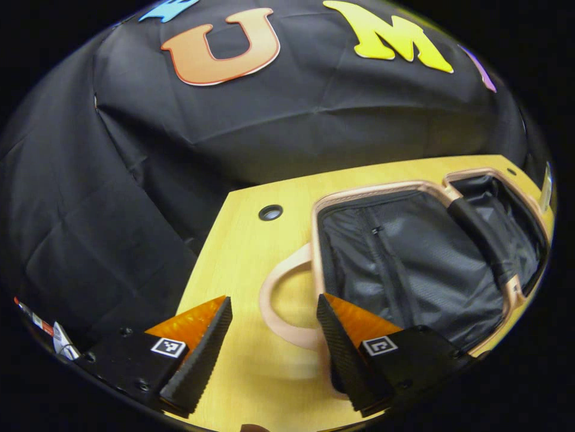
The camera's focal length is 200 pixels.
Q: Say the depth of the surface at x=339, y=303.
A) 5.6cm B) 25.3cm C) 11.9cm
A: C) 11.9cm
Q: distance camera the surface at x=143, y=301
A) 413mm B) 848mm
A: A) 413mm
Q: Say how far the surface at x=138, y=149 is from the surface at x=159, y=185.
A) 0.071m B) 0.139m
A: B) 0.139m
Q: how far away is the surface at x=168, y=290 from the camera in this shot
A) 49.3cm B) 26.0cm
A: A) 49.3cm
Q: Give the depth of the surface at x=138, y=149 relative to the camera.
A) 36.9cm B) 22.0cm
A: A) 36.9cm
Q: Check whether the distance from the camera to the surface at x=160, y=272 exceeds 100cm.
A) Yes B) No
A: B) No
